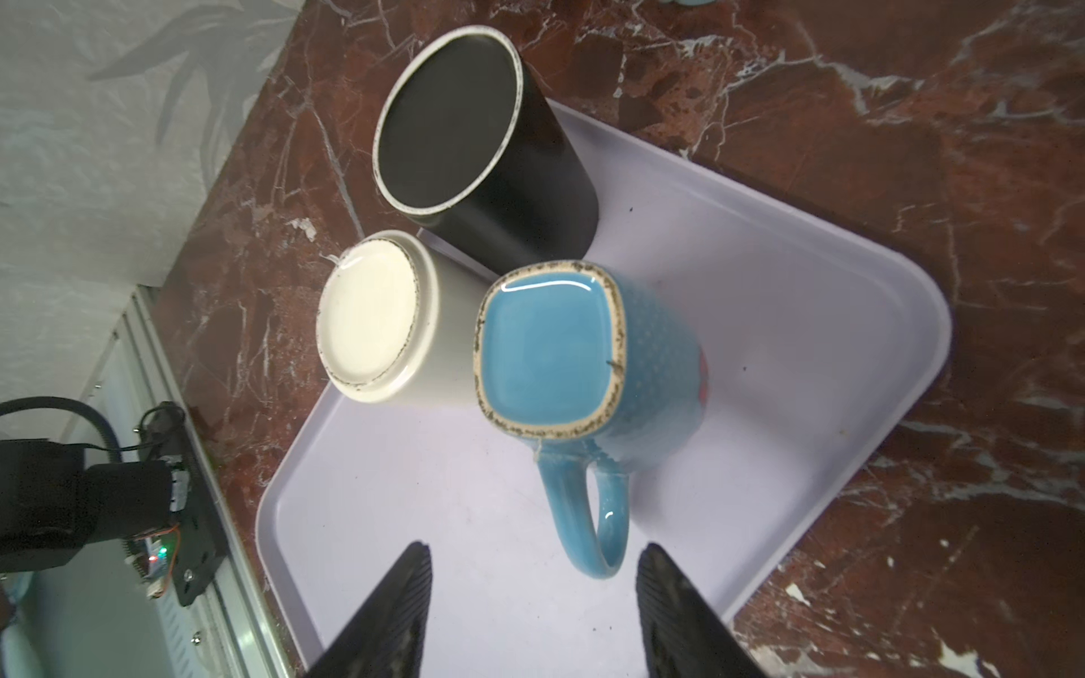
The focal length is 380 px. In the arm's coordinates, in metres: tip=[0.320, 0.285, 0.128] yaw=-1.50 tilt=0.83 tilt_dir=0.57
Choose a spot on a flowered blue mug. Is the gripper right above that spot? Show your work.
Flowered blue mug: pixel (589, 359)
Where the gripper would land: (574, 529)
Gap right in the picture ≈ 0.016 m
Gap up in the picture ≈ 0.047 m
Picture right, in the arm's axes = (cos(yaw), sin(yaw)) = (cos(-1.50), sin(-1.50)) = (0.071, -0.997)
Picture up, in the arm's axes = (-sin(yaw), cos(yaw)) = (0.997, 0.071)
Move = gap right * picture right + gap up * picture up = 0.016 * (0.071, -0.997) + 0.047 * (0.997, 0.071) = (0.048, -0.013) m
New position = tip + move = (0.320, 0.285) + (0.048, -0.013) = (0.368, 0.272) m
Distance to move = sqrt(0.048^2 + (-0.013)^2) = 0.050 m
Lined up (within 0.02 m)? 0.050 >= 0.02, so no
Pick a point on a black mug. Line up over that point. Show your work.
Black mug: pixel (476, 163)
Where the gripper would land: (574, 529)
Gap right in the picture ≈ -0.027 m
Gap up in the picture ≈ 0.124 m
Picture right, in the arm's axes = (cos(yaw), sin(yaw)) = (cos(-1.50), sin(-1.50)) = (0.071, -0.997)
Picture up, in the arm's axes = (-sin(yaw), cos(yaw)) = (0.997, 0.071)
Move = gap right * picture right + gap up * picture up = -0.027 * (0.071, -0.997) + 0.124 * (0.997, 0.071) = (0.122, 0.036) m
New position = tip + move = (0.320, 0.285) + (0.122, 0.036) = (0.442, 0.321) m
Distance to move = sqrt(0.122^2 + 0.036^2) = 0.127 m
Lined up already (within 0.02 m)? 0.127 >= 0.02, so no
